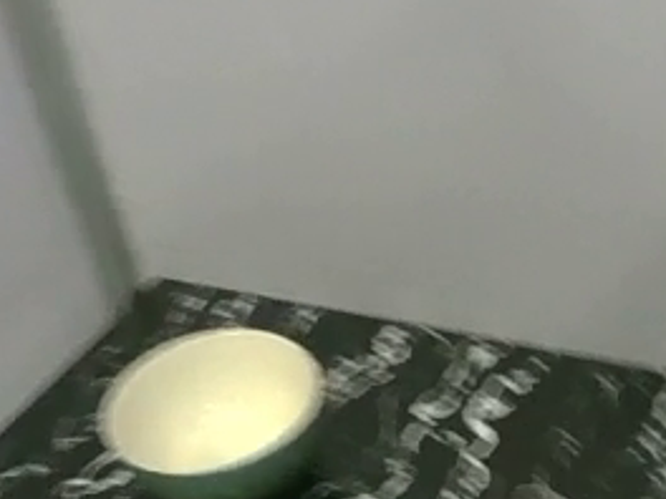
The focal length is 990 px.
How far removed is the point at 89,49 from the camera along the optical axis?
0.85 meters

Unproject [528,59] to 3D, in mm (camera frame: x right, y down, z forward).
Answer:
(126, -121, 671)

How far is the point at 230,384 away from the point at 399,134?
8.81 inches

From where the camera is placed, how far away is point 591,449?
693 millimetres

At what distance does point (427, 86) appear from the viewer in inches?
28.23

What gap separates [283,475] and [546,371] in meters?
0.23

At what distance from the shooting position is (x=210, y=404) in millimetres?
739

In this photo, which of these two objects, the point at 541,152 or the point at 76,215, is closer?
the point at 541,152

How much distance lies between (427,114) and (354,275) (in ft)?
0.58

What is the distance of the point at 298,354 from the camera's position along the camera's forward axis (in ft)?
2.33

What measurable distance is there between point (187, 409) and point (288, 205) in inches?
7.98

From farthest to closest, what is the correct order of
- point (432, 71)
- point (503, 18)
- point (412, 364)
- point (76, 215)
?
1. point (76, 215)
2. point (412, 364)
3. point (432, 71)
4. point (503, 18)

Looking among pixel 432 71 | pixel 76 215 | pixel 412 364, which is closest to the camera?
pixel 432 71

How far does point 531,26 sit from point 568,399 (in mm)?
269

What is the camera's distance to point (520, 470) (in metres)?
0.69

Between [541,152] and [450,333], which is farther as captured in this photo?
[450,333]

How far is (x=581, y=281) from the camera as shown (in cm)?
74.9

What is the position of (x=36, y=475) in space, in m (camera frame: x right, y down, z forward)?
(-0.236, 0.179, 0.757)

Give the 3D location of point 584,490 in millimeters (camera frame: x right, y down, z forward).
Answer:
(169, 162, 661)

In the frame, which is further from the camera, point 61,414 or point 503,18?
point 61,414

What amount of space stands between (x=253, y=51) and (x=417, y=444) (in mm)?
320

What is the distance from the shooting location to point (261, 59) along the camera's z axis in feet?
2.52

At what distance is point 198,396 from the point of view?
0.74 metres
